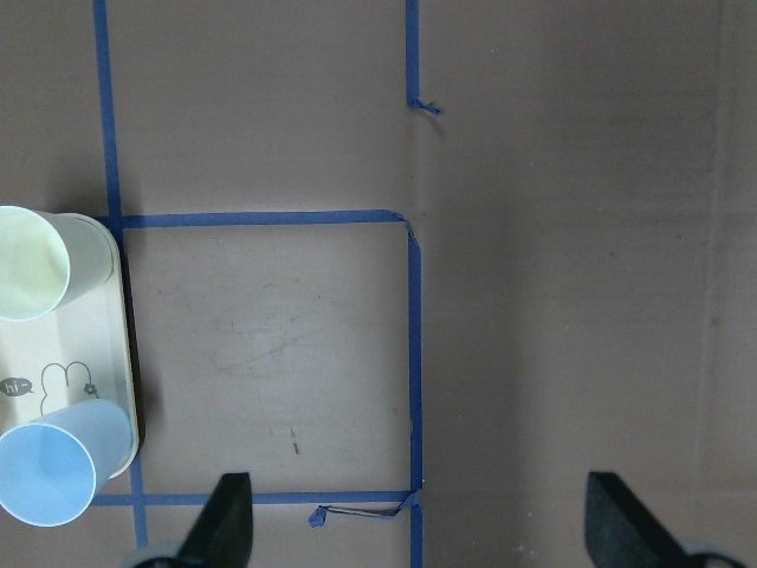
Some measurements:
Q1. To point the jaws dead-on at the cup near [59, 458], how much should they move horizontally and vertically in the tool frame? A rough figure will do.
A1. Move the gripper 28 centimetres to the left and 11 centimetres down.

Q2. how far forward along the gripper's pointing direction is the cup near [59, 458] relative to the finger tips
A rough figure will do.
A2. The cup near [59, 458]: 27 centimetres.

